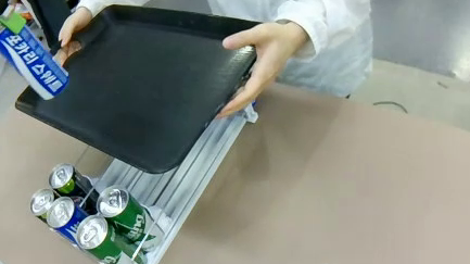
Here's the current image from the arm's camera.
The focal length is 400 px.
Does the width of the green can @ (116, 205) exceed 80 mm?
no
So how far away from us is the green can @ (116, 205) in this picture?
537 mm
What depth does the camera see the black tray at?
618 mm
How far is the black tray @ (153, 72) from the green can @ (116, 205)?
222 mm
